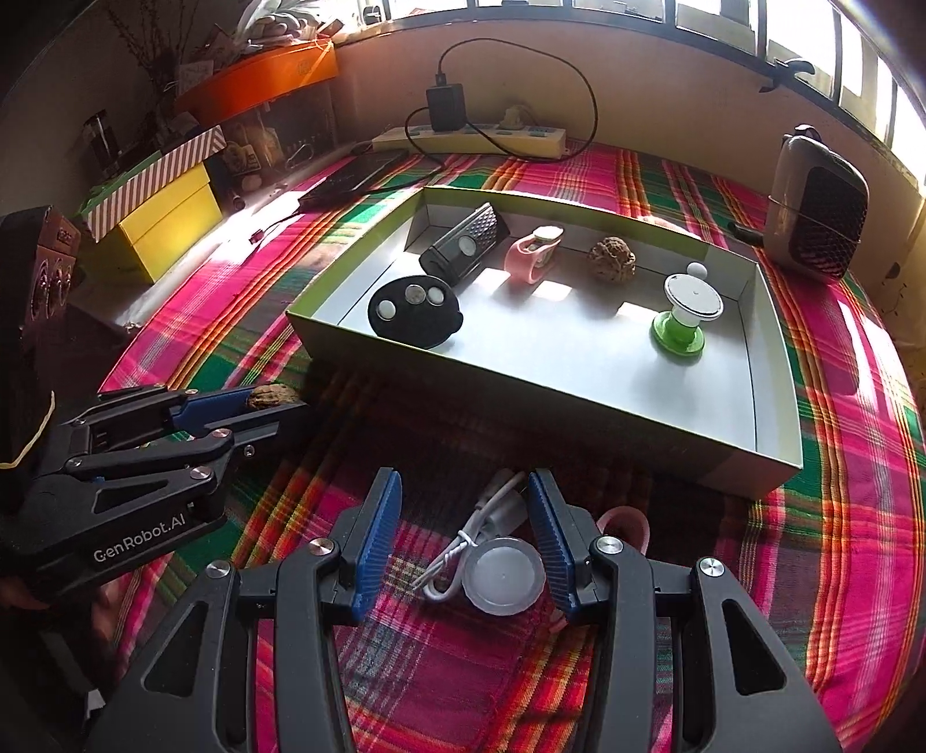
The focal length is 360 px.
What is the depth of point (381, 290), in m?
0.173
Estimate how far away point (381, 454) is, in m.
0.151
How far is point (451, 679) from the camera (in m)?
0.095
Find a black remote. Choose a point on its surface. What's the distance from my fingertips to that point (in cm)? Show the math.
Where the fingertips would meet: pixel (463, 487), depth ≈ 12.9 cm
Black remote: pixel (416, 309), depth ≈ 17.3 cm
Ahead = object depth − fingertip depth = 17.3 − 12.9 = 4.4 cm
Right of the fingertips ≈ -2.3 cm
Down from the fingertips ≈ -7.6 cm
Total distance = √(ahead² + right² + down²) = √(4.4² + (-2.3)² + (-7.6)²) = 9.1 cm
